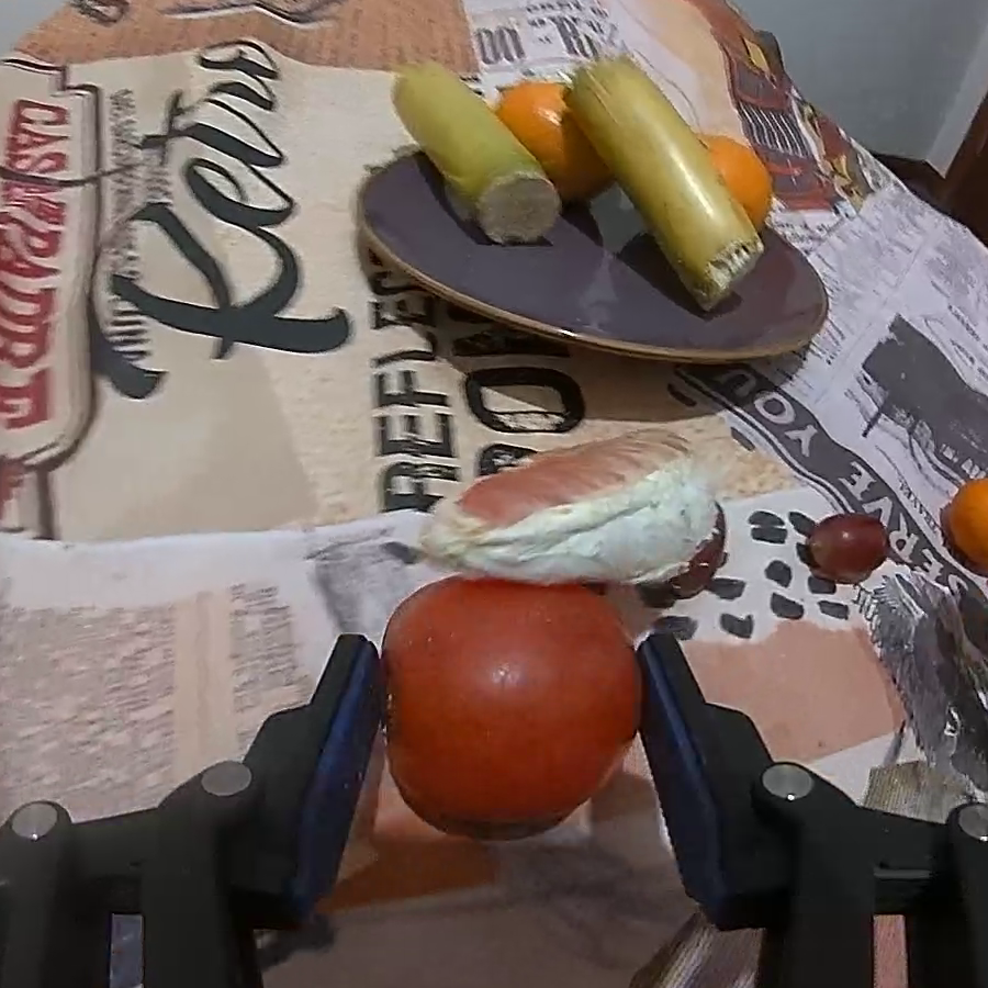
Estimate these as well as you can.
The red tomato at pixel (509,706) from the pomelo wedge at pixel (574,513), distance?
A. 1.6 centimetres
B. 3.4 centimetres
B. 3.4 centimetres
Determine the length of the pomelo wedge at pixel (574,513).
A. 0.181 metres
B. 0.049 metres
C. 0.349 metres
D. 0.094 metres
B. 0.049 metres
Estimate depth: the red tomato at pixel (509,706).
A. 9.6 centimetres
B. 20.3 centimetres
A. 9.6 centimetres
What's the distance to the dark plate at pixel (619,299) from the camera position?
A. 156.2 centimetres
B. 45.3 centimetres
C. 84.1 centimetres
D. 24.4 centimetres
D. 24.4 centimetres
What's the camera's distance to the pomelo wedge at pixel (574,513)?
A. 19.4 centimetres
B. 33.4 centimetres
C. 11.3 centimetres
C. 11.3 centimetres
